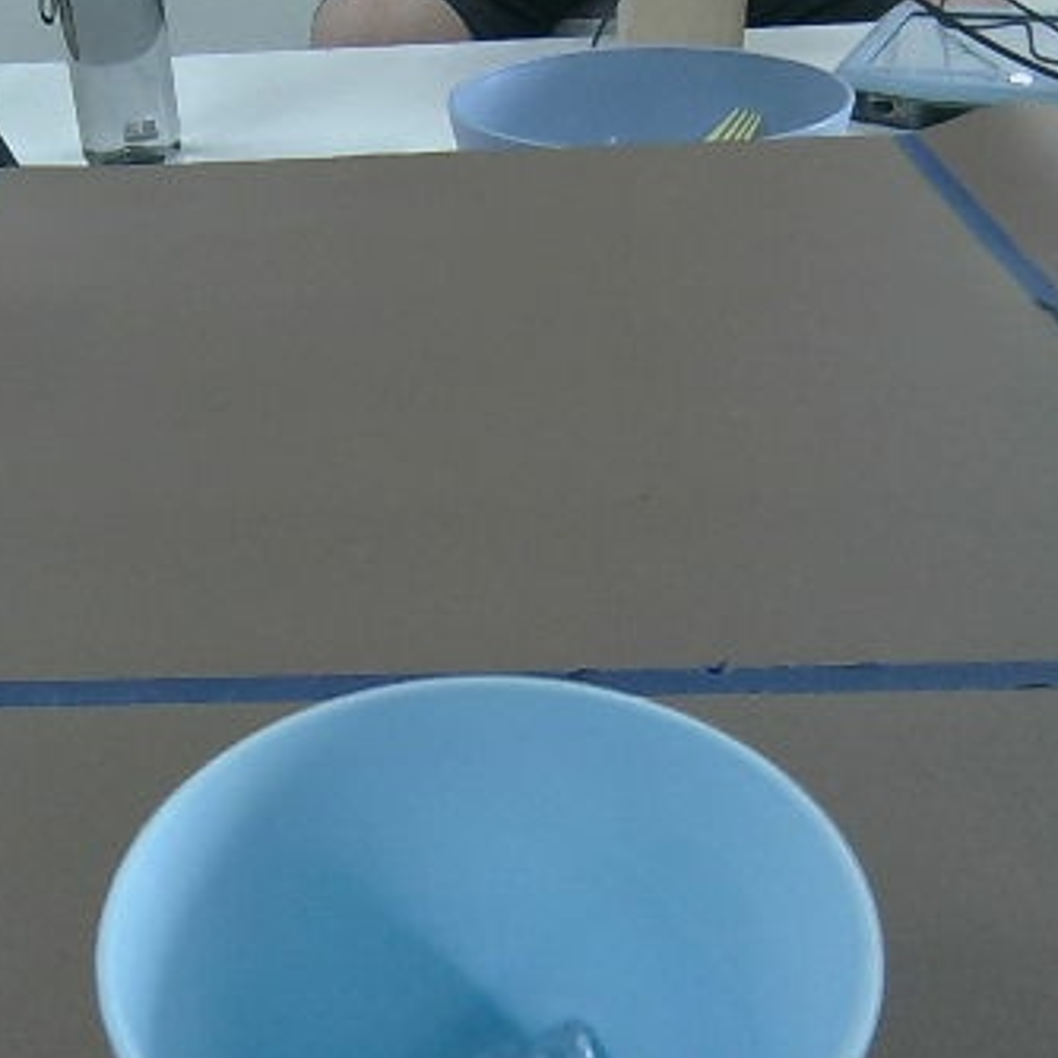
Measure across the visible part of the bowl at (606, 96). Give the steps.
Actual size ≈ 19.7 cm
Edges: (450, 101), (846, 88)
Size in the image = √((846 − 450)² + (101 − 88)²) = 396 px
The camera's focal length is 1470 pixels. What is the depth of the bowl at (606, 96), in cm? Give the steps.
Depth = focal length × actual size / size in the image = 1470 × 19.7 / 396 = 73.1 cm
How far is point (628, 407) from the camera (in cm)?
43.4
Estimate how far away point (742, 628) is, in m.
0.338
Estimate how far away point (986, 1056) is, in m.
0.237
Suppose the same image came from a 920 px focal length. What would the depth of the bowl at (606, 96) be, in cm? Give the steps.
Depth = focal length × actual size / size in the image = 920 × 19.7 / 396 = 45.8 cm
